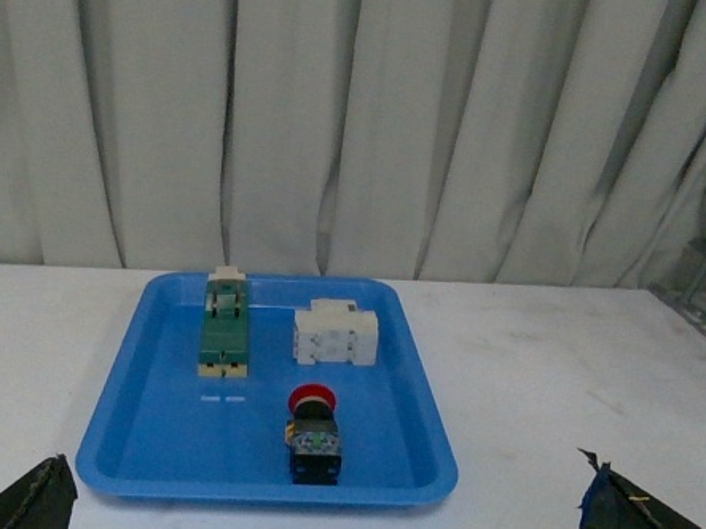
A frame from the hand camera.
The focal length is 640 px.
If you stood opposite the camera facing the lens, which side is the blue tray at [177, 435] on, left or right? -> Right.
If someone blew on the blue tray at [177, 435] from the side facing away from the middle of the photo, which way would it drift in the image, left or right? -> Right.
